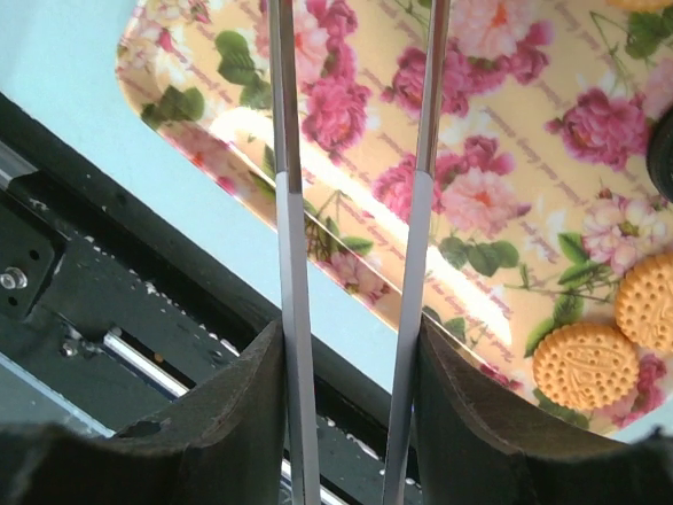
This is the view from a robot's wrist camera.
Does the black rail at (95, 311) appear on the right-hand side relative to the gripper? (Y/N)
N
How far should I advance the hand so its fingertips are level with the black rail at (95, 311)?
Estimated 0.087 meters.
